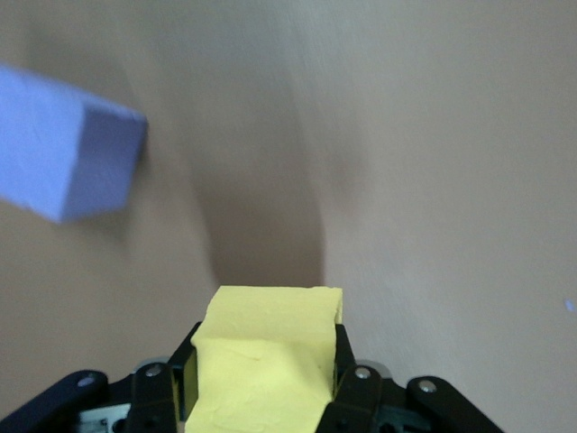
- is the camera less than 0.07 metres away from point (x=58, y=166)
= nope
- So which is further, point (x=199, y=241) or point (x=435, y=24)?
= point (x=199, y=241)
- Tell me how far into the scene point (x=364, y=174) sits, measured from the camera. Measure in metres. Leave out the unit.
= 0.212
